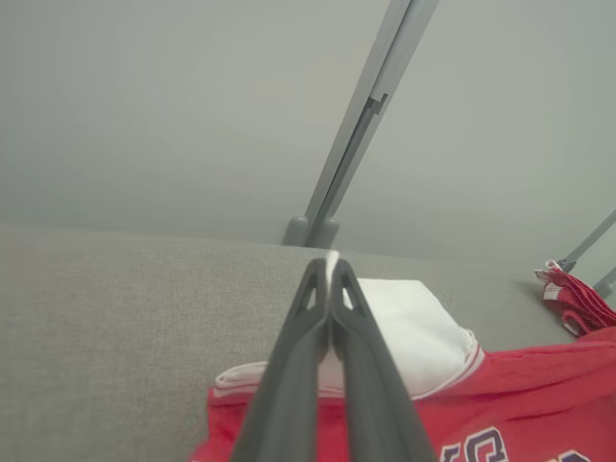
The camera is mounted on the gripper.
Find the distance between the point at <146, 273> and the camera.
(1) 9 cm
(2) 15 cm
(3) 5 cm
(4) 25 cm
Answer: 4
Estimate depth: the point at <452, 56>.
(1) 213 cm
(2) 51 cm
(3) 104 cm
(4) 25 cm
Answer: 2
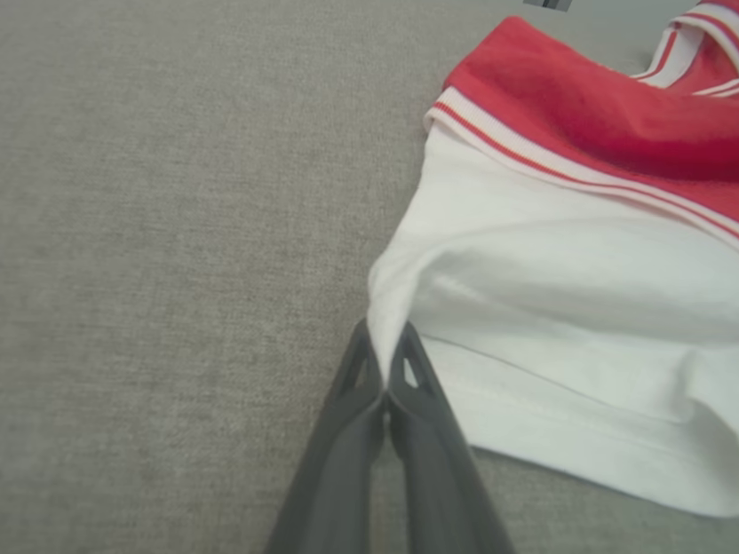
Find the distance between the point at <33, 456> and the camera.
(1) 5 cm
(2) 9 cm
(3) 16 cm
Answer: 2
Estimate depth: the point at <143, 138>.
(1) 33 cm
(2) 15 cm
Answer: 2
